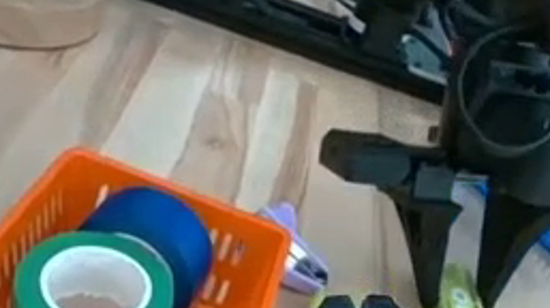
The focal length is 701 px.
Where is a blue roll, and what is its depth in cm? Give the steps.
Position in the image: (157, 236)
Edges: (113, 193), (204, 284)
Span in the image = √((204 − 113)² + (284 − 193)²) = 129 px
Real span ≈ 5.7 cm
Distance = focal length × real span ÷ span in the image = 701 × 5.7 ÷ 129 = 31.0 cm
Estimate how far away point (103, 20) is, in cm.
54.6
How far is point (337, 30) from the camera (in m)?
0.65
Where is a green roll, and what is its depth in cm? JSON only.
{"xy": [93, 289], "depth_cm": 27.5}
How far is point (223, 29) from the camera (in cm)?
60.5
